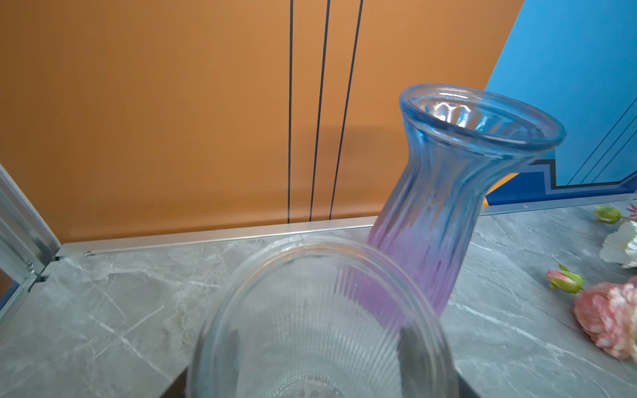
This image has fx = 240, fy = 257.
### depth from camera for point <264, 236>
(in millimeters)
361

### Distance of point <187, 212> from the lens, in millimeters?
357

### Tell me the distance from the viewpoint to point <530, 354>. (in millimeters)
266

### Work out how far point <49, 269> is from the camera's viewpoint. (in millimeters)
292

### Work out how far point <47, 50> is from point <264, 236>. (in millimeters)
282

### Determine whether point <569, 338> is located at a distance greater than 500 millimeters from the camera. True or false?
false

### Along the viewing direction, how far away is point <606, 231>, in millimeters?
441

